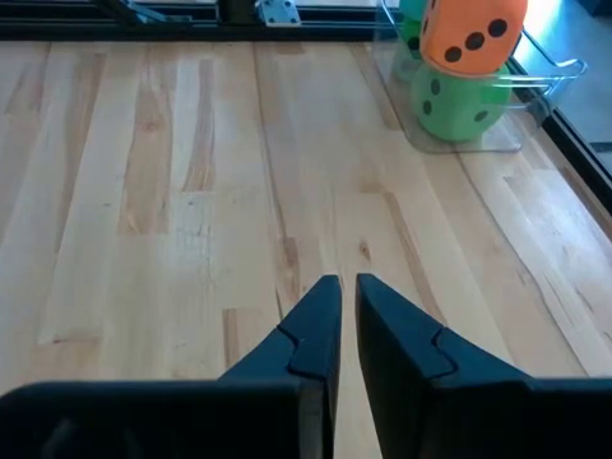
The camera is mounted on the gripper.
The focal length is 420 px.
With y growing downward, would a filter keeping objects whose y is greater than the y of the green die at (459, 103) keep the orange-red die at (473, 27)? no
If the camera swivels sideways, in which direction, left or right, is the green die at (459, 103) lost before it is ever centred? left
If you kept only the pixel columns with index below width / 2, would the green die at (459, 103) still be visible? no
